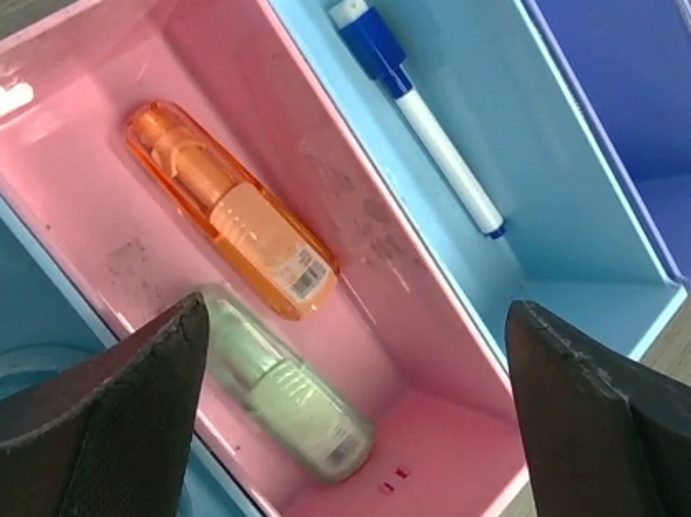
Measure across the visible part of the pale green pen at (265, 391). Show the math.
Physical size ≈ 2.3 cm
Edge pixels: (247, 411), (298, 359)
Size in the image = √((298 - 247)² + (411 - 359)²) = 73 px
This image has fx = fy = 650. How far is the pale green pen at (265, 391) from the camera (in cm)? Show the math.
Distance from the camera = focal length · physical size / size in the image = 650 · 2.3 / 73 = 20.5 cm
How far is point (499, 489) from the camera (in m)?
0.183
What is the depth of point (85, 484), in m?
0.080
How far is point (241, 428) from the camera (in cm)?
21.8
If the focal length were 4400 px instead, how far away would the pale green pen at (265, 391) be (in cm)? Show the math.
Distance from the camera = focal length · physical size / size in the image = 4400 · 2.3 / 73 = 138.6 cm
